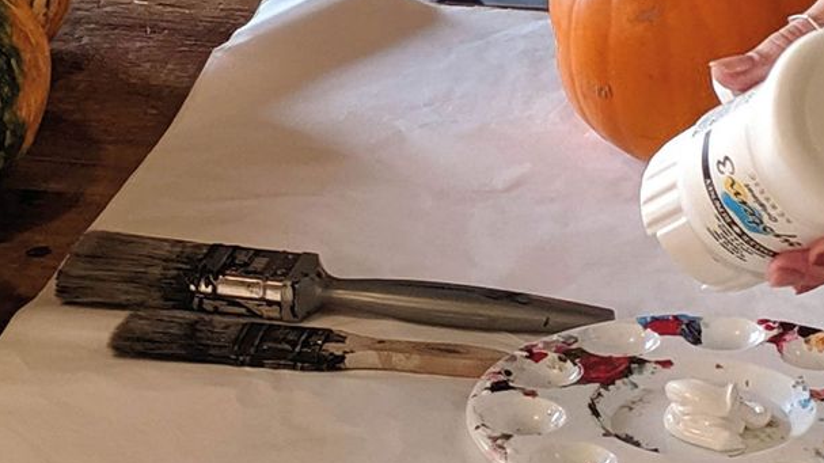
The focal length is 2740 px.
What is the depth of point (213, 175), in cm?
122.8
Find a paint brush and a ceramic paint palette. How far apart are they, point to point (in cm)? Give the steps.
Paint brush: pixel (285, 285), depth ≈ 108.3 cm
Ceramic paint palette: pixel (641, 460), depth ≈ 96.8 cm
Gap in the image plane ≈ 14.1 cm
Depth gap = 108.3 - 96.8 = 11.5 cm
Total distance = √(gap in the image plane² + depth gap²) = √(14.1² + 11.5²) = 18.2 cm
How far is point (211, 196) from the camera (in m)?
1.207
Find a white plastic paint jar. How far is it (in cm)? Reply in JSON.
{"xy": [801, 156], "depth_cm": 90.6}
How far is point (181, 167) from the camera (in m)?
1.234
